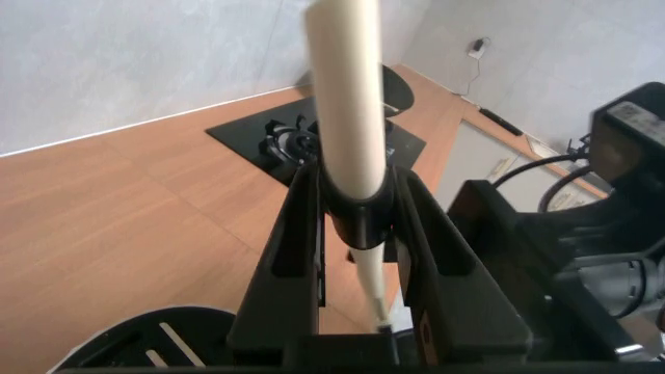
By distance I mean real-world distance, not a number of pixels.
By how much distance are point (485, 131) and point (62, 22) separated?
66.77 inches

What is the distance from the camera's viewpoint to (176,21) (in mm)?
601

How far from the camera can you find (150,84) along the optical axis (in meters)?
0.650

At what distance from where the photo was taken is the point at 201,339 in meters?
0.199

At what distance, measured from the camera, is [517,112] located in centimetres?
190.4

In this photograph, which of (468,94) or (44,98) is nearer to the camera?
(44,98)

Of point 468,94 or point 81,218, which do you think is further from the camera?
point 468,94

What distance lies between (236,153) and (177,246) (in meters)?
0.313

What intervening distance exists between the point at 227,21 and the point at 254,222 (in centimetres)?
42.5

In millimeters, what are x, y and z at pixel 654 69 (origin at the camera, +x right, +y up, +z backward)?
(1526, 576, -1579)

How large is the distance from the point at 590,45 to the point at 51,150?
2.160m

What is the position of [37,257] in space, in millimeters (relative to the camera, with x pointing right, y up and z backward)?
(-349, -79, -398)

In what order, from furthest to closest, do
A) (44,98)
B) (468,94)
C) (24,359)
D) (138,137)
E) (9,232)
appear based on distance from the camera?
(468,94) → (138,137) → (44,98) → (9,232) → (24,359)

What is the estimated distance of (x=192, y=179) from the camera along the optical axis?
63.6 cm

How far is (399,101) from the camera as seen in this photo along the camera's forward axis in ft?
3.661

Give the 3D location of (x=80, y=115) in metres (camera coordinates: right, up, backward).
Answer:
(-0.430, 0.129, -0.574)

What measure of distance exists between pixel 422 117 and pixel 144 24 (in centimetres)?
113.6

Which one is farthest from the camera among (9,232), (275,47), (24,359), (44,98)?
(275,47)

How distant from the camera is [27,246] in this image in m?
0.400

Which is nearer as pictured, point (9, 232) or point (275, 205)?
point (9, 232)

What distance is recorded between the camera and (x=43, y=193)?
47.1cm

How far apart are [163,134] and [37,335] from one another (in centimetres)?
46.5

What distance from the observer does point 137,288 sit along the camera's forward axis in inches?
16.63
